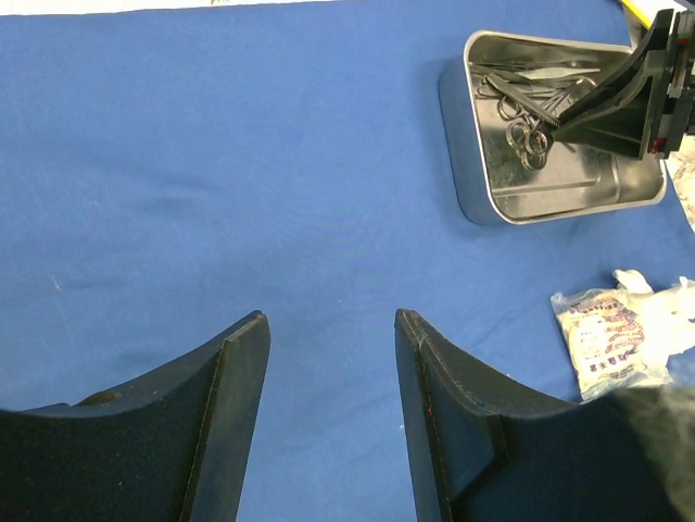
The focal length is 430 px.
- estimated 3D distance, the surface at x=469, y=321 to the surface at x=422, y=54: 23 centimetres
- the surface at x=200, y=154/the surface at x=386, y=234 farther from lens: The surface at x=386, y=234
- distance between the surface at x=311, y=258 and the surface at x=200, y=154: 10 centimetres
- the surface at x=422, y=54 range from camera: 36 centimetres
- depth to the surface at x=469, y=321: 36 centimetres
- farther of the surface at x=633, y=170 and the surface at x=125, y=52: The surface at x=633, y=170
